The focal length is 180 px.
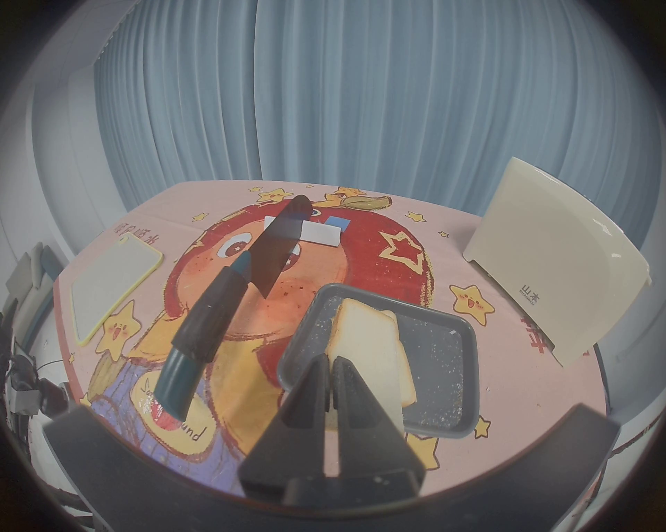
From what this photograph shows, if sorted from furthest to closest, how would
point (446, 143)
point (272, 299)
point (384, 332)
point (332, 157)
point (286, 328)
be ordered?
point (332, 157) > point (446, 143) > point (272, 299) > point (286, 328) > point (384, 332)

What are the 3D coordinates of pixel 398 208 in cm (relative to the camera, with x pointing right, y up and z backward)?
(13.5, 12.0, -34.8)

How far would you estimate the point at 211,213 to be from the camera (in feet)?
1.051

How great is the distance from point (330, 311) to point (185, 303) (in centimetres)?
16.3

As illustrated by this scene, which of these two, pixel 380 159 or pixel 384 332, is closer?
pixel 384 332

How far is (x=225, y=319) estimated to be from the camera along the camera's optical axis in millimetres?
103

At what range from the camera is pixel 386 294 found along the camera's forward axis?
0.613ft

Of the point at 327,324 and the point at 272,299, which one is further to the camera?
the point at 272,299

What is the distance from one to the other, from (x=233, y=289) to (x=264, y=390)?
3.16 inches

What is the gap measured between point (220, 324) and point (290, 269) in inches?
4.65

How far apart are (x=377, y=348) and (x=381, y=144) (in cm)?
88.0

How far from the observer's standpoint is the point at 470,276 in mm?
209

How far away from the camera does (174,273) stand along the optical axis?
0.197 m

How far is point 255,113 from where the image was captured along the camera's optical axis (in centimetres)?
72.1

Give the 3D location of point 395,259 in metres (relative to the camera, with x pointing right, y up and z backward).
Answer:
(0.083, 0.009, -0.230)

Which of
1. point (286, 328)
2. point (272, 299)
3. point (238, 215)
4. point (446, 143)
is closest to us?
point (286, 328)

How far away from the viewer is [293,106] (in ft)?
2.215

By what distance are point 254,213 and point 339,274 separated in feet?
0.713

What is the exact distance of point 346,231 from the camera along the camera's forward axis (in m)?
0.273

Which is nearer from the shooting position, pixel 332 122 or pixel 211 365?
pixel 211 365

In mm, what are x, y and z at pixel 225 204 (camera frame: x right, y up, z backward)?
(-237, 136, -351)

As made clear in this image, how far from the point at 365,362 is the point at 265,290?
0.397 ft

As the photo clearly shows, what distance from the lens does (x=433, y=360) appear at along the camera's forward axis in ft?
0.428
